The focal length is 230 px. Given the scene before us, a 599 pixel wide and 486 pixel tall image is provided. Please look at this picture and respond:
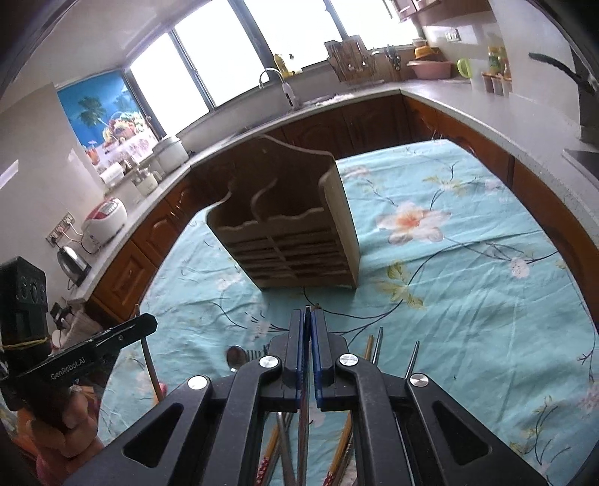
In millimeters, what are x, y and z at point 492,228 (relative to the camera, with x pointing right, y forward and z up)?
(256, 235, 38)

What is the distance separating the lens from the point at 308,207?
10.46 inches

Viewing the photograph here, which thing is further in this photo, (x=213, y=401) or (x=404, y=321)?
(x=404, y=321)

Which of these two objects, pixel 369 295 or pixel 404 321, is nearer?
pixel 404 321

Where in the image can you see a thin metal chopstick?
[305,404]

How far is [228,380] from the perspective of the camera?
0.070 metres

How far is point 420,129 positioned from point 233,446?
1.206 metres

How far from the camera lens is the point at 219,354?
272mm

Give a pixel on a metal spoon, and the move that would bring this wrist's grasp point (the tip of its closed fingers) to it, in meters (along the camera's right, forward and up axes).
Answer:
(237, 357), offset (-0.082, 0.124, -0.086)

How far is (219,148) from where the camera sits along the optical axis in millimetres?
1336

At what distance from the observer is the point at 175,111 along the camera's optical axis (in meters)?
1.684

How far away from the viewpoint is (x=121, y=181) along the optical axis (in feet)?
4.255

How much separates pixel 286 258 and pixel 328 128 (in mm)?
1145

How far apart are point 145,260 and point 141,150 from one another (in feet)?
4.600

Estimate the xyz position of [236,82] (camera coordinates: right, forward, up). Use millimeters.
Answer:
(-591, 1517, 1510)

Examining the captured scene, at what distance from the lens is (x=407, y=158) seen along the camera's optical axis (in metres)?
0.431

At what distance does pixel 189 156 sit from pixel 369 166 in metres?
1.959

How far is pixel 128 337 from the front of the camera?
0.140 m

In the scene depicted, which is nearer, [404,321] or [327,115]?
[404,321]
